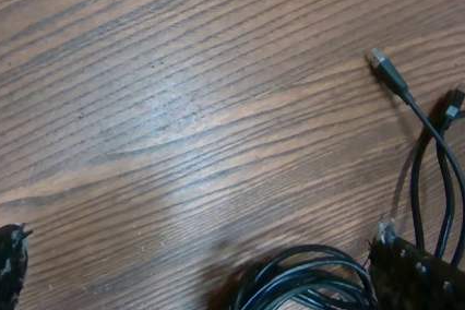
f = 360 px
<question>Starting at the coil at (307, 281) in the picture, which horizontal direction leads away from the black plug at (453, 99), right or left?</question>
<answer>left</answer>
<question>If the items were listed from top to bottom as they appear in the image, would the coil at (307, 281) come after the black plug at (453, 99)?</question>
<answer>yes</answer>
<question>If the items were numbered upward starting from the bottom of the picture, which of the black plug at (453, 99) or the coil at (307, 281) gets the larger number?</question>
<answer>the black plug</answer>
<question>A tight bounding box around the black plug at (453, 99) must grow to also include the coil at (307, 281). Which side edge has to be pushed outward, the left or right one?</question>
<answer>left</answer>
